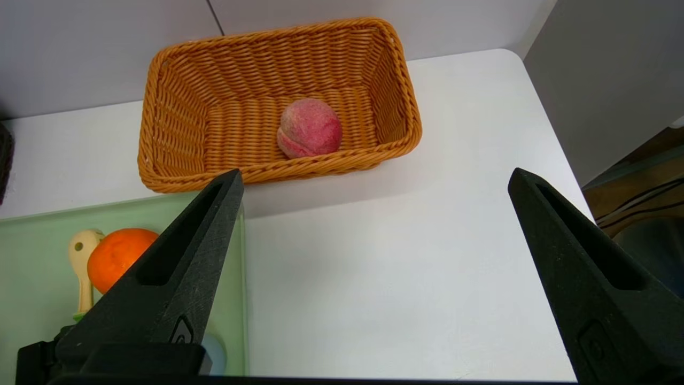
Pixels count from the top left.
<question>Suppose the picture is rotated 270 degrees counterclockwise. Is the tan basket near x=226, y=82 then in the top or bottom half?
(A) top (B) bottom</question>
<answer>A</answer>
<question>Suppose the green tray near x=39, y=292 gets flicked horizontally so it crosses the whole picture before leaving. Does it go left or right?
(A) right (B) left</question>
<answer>A</answer>
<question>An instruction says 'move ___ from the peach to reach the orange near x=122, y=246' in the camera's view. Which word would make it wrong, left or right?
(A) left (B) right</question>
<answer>B</answer>
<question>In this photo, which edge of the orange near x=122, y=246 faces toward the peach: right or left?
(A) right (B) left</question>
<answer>A</answer>
